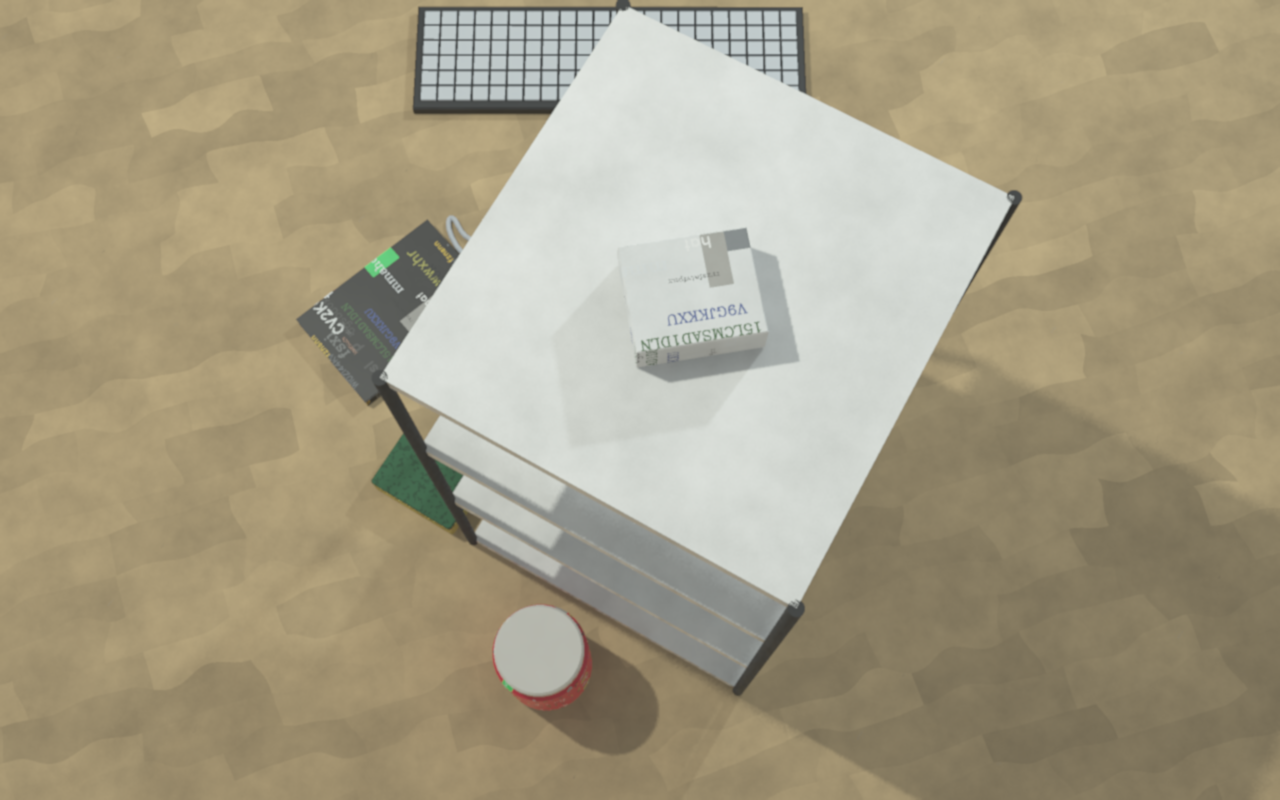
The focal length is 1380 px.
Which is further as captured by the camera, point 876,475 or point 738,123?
point 876,475

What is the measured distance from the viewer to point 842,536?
1.385 meters

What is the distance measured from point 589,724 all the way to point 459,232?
1.758 feet

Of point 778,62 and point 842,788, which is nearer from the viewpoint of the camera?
point 842,788

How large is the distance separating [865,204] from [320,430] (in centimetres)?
71.0

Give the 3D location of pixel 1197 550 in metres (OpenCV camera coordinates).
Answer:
(0.559, 0.151, 1.381)

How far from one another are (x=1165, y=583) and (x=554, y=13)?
891mm

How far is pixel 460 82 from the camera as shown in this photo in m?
1.518

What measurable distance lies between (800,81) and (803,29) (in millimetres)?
67

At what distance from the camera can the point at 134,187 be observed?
1.499 m

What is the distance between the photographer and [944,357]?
4.729ft

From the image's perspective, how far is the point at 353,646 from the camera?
1.352 meters

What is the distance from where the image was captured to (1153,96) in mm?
1533

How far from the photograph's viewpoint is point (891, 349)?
2.919ft

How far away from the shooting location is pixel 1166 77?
154.0 centimetres

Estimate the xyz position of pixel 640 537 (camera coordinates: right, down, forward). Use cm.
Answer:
(0.0, 10.2, 102.6)

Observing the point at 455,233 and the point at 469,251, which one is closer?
the point at 469,251
